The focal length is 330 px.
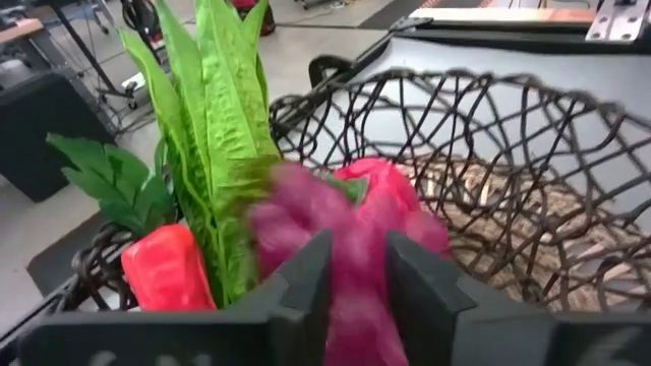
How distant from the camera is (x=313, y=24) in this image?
3227 mm

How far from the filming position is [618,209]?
25.7 cm

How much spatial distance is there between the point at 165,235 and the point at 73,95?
2.400m

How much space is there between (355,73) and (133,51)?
34.2 centimetres

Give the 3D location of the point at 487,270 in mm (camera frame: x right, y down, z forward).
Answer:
(114, 61, 234)

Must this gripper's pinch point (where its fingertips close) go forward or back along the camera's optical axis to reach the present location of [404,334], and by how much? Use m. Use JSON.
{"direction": "back", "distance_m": 0.024}

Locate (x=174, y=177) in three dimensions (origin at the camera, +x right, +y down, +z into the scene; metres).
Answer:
(-0.096, -0.005, 0.205)

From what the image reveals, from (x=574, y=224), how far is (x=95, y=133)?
2.582 metres

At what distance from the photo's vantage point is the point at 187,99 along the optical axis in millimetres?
219

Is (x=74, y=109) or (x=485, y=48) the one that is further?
(x=74, y=109)

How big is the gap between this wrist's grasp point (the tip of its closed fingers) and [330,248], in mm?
21

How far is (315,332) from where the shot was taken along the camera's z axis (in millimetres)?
70

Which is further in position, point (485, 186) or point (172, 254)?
point (485, 186)

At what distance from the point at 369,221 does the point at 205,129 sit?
14.5cm

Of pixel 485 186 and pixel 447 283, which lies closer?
pixel 447 283

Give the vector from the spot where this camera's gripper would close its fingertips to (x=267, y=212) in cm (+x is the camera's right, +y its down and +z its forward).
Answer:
(-3.3, -0.9, 1.2)

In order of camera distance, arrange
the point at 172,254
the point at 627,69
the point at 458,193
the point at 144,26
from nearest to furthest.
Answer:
the point at 172,254 < the point at 458,193 < the point at 627,69 < the point at 144,26

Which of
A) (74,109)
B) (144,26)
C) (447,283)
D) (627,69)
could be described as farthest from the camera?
(144,26)

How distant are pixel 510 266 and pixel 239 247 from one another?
0.189m

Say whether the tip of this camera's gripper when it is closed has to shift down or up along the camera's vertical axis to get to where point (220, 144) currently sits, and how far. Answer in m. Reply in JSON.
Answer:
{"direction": "up", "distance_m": 0.044}

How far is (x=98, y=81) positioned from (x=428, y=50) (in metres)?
3.282

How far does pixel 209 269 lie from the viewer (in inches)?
7.39

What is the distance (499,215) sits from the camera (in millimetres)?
267

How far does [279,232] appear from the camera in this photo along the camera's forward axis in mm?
117

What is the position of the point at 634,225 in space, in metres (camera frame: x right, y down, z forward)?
(0.225, 0.029, 0.240)

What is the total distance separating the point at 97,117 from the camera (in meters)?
2.133

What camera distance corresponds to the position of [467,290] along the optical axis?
65mm
